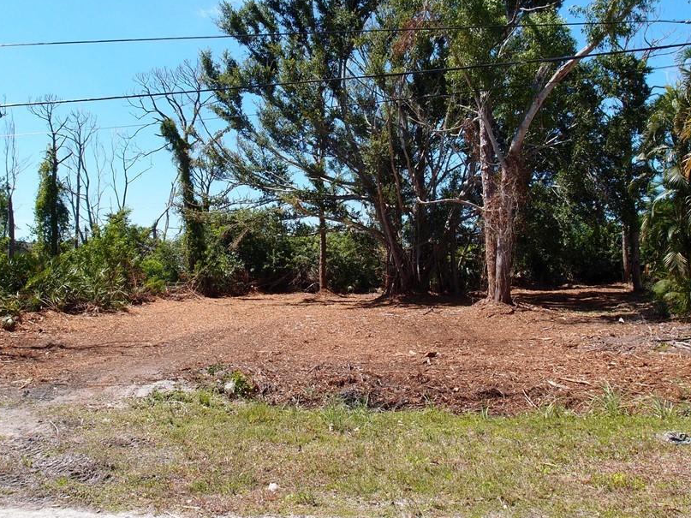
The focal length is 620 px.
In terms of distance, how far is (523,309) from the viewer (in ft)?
57.2

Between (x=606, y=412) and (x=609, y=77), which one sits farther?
(x=609, y=77)

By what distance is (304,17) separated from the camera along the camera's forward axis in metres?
23.4

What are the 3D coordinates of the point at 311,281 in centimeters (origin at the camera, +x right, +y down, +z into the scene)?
(-154, 99, 2754)

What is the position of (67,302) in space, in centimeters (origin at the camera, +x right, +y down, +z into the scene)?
(-755, 118, 1662)

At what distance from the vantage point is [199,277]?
1009 inches

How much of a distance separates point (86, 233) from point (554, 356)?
32332 millimetres

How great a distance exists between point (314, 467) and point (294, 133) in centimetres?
1783

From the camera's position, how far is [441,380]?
26.4 ft

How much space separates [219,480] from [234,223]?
1911 centimetres

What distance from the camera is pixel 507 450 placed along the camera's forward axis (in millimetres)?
5585

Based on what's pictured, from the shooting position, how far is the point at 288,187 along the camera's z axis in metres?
22.8

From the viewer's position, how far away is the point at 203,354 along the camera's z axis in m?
10.1

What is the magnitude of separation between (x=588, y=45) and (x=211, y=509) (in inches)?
556

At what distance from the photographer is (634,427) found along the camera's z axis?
6288 mm

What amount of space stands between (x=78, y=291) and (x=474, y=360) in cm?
1197

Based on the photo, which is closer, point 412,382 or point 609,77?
point 412,382

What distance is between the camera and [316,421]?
21.6 ft

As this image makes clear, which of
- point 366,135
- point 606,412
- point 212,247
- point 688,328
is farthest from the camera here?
point 212,247

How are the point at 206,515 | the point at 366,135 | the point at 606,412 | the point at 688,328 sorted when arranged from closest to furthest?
the point at 206,515 < the point at 606,412 < the point at 688,328 < the point at 366,135

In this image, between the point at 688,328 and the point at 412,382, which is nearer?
the point at 412,382

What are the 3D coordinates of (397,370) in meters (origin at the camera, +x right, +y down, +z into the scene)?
(0.72, 1.54, 8.60)

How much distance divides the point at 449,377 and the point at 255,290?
20.0m
